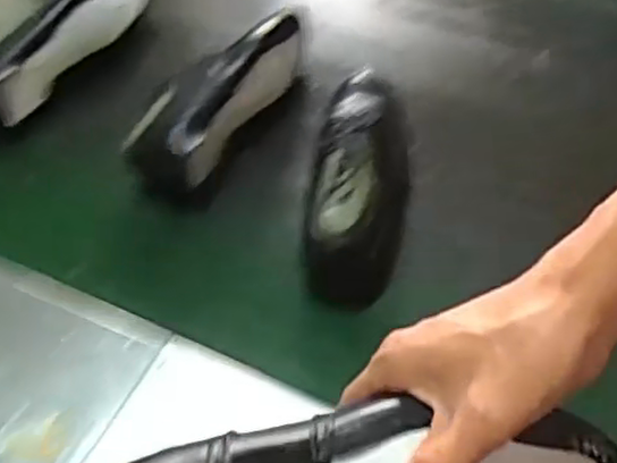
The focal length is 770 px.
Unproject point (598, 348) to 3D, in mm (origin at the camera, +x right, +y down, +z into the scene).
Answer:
(131, 53, 350)

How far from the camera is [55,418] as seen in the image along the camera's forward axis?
0.62 metres

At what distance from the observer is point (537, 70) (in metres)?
0.93

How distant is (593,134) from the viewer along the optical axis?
2.836 ft

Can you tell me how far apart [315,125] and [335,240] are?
0.27 metres

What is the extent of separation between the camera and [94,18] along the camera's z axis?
35.86 inches

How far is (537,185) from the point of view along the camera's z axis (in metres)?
0.84

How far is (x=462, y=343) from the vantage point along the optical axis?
35.1cm

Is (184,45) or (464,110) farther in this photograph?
(184,45)

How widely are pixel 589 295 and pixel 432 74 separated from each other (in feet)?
2.09

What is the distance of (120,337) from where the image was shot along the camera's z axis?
26.75 inches

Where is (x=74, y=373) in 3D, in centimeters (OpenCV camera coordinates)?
(-20.2, 12.3, 65.6)

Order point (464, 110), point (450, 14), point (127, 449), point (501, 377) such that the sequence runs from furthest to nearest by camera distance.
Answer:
point (450, 14), point (464, 110), point (127, 449), point (501, 377)

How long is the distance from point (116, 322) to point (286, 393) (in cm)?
17.2

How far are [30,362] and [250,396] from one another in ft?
0.66

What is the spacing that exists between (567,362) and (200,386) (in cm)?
37.5

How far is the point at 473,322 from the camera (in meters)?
0.36

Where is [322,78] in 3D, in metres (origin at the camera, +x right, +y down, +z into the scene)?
(0.017, -0.184, 0.934)

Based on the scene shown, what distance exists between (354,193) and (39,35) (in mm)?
433

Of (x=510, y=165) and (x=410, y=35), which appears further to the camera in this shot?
(x=410, y=35)

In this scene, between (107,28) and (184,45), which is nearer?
(107,28)

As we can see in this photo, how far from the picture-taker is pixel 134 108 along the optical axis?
98.3 centimetres

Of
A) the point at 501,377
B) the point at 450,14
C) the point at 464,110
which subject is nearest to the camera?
the point at 501,377
